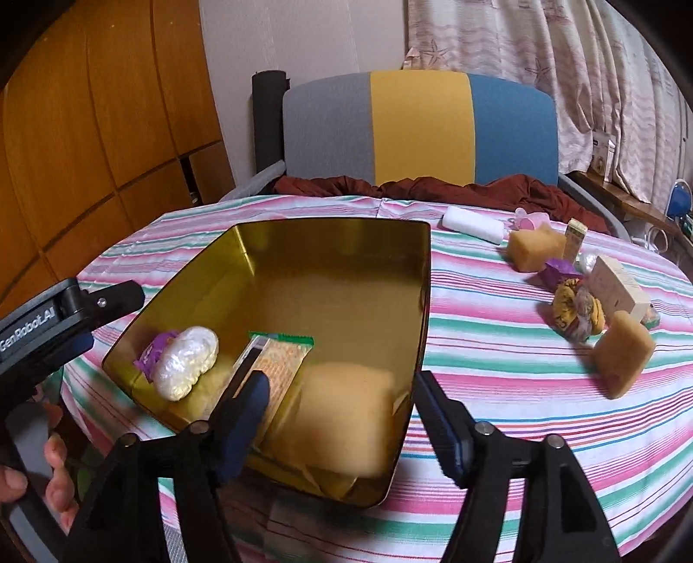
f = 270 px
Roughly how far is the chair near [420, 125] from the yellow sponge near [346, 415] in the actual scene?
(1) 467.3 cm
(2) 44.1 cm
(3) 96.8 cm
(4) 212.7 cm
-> 3
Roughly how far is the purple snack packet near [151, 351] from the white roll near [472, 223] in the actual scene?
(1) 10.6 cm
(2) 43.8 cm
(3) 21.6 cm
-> 2
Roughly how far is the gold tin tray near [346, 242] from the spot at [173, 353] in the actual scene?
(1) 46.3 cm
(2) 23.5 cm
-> 2
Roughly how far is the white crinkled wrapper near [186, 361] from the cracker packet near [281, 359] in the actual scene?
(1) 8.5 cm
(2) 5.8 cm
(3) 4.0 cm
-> 1
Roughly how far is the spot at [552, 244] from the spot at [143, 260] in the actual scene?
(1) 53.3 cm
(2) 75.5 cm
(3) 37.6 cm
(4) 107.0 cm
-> 2
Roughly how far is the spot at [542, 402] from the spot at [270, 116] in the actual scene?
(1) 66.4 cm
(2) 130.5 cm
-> 2
